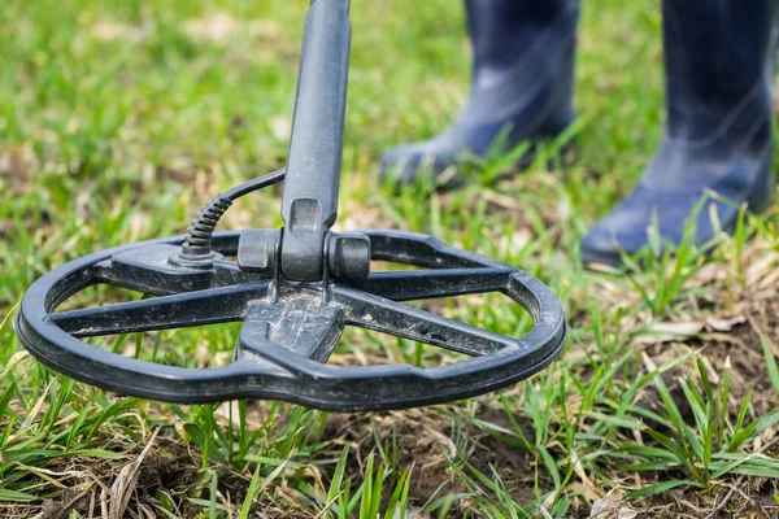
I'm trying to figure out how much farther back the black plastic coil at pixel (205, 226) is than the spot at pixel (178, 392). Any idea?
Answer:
12.0 cm
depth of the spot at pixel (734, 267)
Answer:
97.8 cm
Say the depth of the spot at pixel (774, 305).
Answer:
93.2 cm
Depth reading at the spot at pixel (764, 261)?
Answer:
96.4 cm
